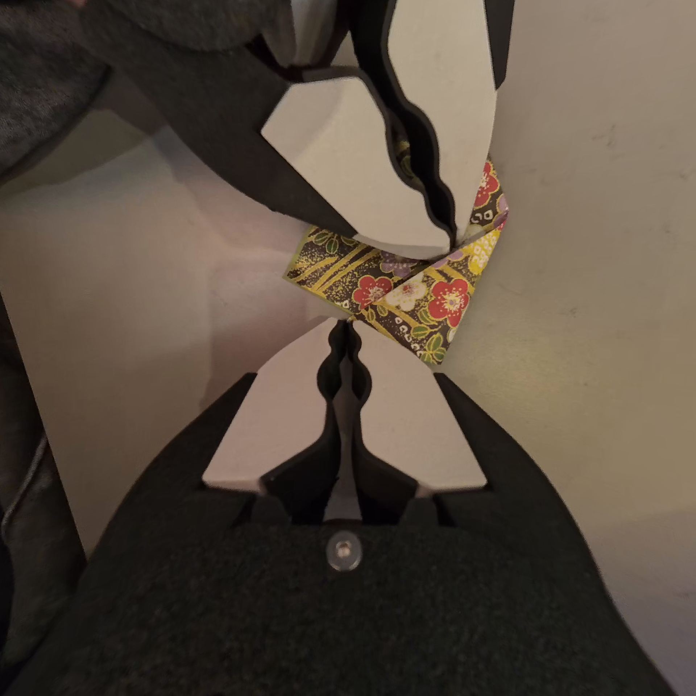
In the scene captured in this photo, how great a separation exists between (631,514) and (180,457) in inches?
7.34

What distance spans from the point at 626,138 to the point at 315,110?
5.65 inches

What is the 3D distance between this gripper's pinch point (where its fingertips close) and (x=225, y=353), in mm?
67

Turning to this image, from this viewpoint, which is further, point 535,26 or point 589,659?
point 535,26

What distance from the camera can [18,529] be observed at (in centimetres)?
16.6

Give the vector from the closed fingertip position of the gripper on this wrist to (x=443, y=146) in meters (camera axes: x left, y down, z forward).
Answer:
(-0.031, -0.052, -0.051)

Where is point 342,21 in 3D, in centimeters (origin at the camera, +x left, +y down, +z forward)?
(0.2, -8.9, 7.9)

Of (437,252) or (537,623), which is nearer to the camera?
(537,623)

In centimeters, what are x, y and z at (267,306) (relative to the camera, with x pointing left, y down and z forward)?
(4.2, -2.2, 15.2)

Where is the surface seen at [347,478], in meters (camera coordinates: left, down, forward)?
(0.000, 0.067, 0.150)

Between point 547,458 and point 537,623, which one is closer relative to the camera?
point 537,623

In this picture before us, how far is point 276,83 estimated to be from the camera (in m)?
0.067

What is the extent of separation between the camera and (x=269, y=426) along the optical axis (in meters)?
0.075

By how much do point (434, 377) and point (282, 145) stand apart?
0.255ft

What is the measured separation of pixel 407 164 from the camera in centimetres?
12.9

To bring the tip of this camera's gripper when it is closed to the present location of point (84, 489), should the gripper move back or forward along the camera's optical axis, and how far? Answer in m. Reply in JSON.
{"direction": "forward", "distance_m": 0.027}

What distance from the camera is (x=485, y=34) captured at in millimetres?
76

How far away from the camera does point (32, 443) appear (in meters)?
0.172

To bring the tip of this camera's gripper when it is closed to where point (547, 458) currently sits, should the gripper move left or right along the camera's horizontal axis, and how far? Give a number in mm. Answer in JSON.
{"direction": "right", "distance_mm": 94}

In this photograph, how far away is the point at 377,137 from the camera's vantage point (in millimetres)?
82

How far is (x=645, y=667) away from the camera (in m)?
0.041

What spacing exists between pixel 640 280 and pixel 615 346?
0.100ft

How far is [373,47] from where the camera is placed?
7.2 cm

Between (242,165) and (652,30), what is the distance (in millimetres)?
185

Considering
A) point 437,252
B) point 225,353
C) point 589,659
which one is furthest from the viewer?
point 225,353

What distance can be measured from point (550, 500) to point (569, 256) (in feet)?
0.385

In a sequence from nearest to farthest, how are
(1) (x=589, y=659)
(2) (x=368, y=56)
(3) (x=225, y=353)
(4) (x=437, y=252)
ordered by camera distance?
1. (1) (x=589, y=659)
2. (2) (x=368, y=56)
3. (4) (x=437, y=252)
4. (3) (x=225, y=353)
